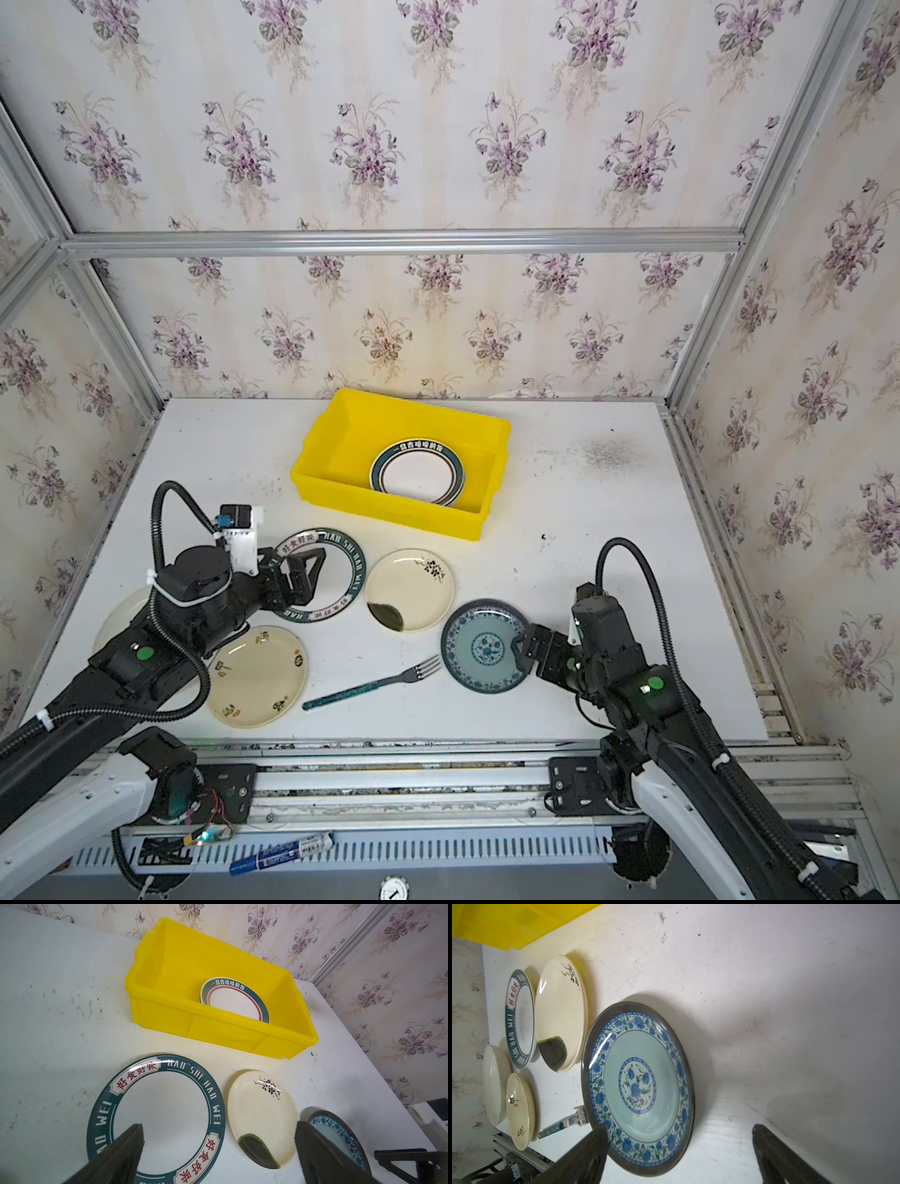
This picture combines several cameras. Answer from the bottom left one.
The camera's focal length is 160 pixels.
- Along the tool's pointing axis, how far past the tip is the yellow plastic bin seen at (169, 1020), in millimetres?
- about 204 millimetres
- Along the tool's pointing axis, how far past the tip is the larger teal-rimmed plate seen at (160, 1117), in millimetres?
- about 100 millimetres
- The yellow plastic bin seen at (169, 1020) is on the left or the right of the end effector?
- left
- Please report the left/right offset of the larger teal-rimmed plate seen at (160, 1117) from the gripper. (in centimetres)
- left 8.7 centimetres
